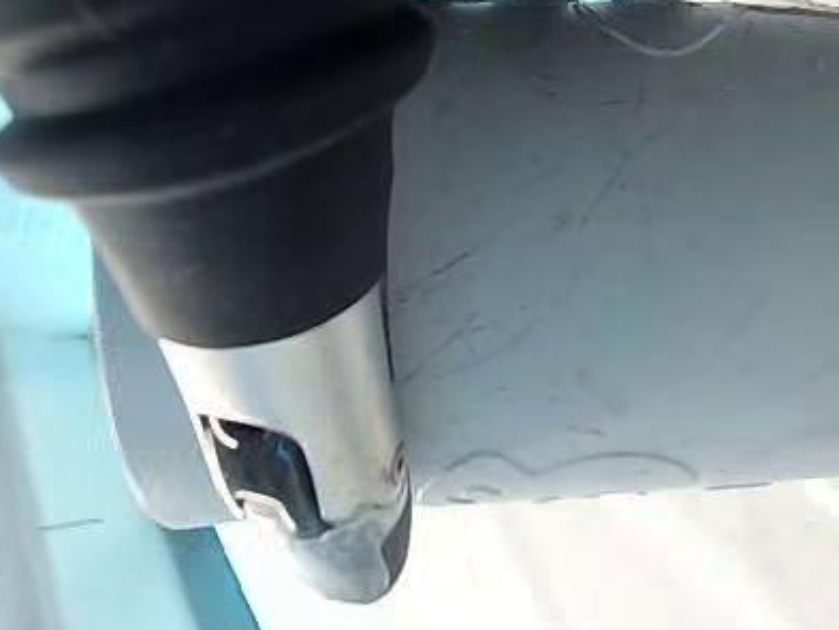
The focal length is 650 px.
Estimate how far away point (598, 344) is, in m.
0.088
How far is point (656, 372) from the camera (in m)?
0.089
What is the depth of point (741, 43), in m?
0.094
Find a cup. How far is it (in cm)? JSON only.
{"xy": [718, 255], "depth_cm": 8.8}
